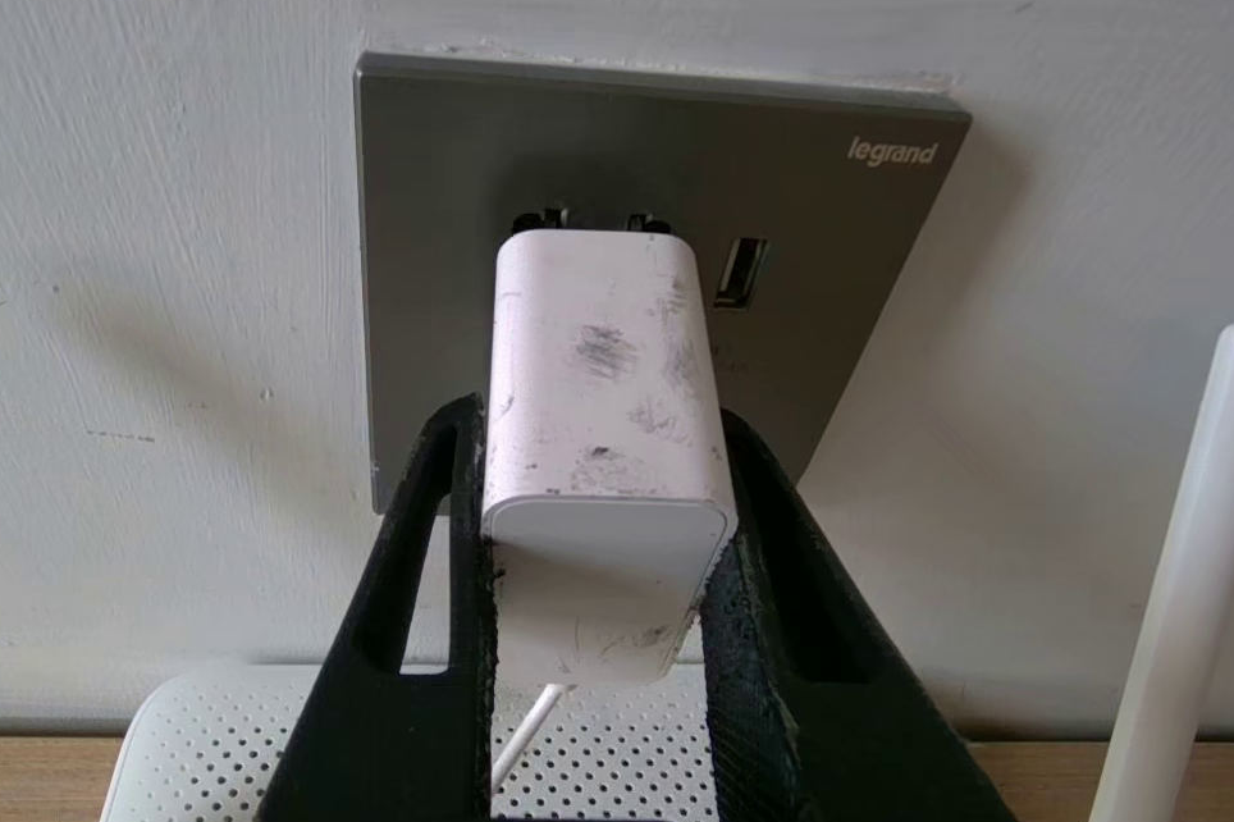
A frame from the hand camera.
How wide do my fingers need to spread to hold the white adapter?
~1.1 inches
